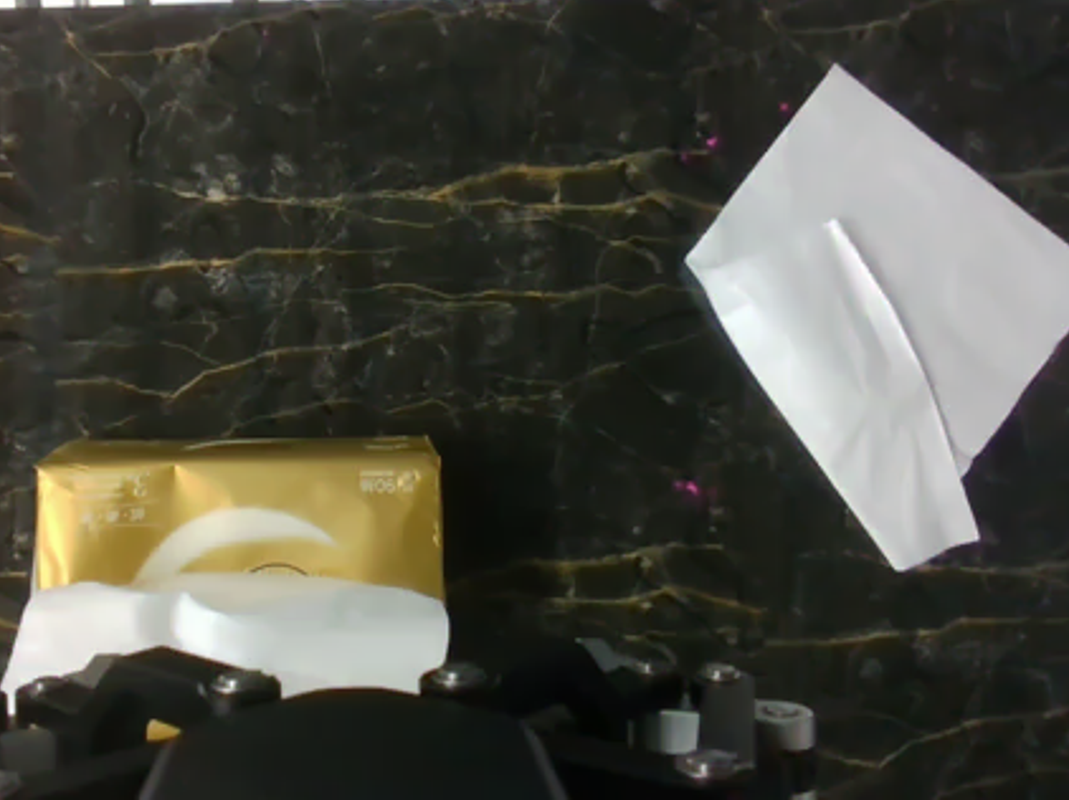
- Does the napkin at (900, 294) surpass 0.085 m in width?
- Yes.
